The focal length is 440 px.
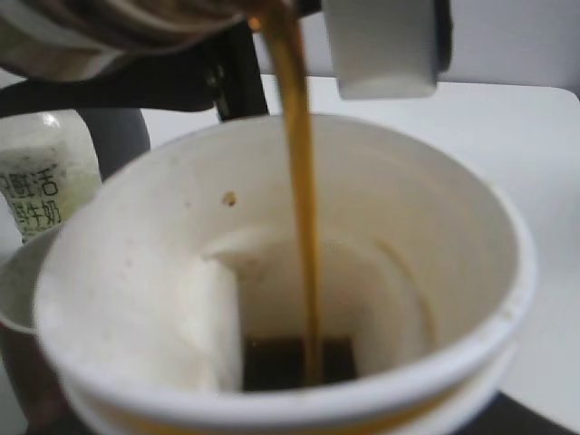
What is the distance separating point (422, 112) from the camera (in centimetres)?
51.9

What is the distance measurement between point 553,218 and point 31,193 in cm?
37.3

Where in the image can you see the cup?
(135, 299)

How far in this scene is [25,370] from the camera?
0.535 feet

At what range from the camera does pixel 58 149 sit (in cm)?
24.7

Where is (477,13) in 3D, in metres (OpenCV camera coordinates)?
(0.226, -0.229, 0.544)

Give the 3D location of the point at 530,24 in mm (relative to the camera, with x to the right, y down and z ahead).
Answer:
(287, -212, 536)

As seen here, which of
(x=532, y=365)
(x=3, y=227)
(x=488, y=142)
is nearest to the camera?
(x=532, y=365)

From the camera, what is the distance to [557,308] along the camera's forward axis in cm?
29.0

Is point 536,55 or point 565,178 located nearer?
point 565,178

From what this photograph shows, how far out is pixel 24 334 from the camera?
0.152m

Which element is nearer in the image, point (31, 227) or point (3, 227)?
point (31, 227)

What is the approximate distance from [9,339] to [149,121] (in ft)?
1.279

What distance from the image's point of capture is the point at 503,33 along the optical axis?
1.803 feet

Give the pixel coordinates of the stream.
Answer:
[301,191]

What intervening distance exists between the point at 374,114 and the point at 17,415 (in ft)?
1.430

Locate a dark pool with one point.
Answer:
(295,362)

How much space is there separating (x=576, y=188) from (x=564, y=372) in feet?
0.666

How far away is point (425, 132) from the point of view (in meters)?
0.478

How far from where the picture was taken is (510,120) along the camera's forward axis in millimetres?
499
